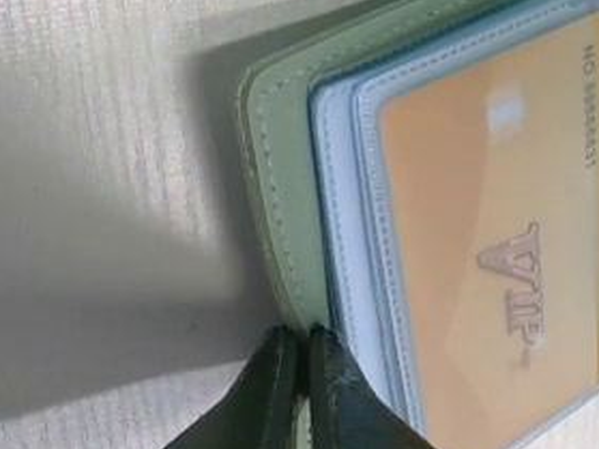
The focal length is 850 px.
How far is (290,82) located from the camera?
0.128 m

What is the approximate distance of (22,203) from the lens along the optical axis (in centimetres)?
12.1

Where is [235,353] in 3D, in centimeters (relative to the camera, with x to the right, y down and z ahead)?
(-1.1, 2.3, 14.8)

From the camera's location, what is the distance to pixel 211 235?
0.453 feet

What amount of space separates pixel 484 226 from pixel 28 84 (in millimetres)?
81

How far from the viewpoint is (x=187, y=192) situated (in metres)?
0.133

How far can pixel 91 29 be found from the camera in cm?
11.8

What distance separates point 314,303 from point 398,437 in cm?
5.2

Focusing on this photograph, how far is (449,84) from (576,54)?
2.9 cm

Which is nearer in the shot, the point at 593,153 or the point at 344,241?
the point at 344,241

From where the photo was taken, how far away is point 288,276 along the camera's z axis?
0.139 meters

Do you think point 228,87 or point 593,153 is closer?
point 228,87

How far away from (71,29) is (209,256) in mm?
43

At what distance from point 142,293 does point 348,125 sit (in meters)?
0.042

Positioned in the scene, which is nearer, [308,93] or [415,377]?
[308,93]

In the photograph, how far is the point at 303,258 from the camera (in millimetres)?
139

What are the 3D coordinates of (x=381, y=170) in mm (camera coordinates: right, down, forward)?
(13, -9, 136)

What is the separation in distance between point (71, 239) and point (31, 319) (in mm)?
14

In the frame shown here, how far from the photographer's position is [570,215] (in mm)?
163

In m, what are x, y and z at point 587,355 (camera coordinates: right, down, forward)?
(0.062, 0.028, 0.180)

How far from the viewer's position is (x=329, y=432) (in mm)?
95
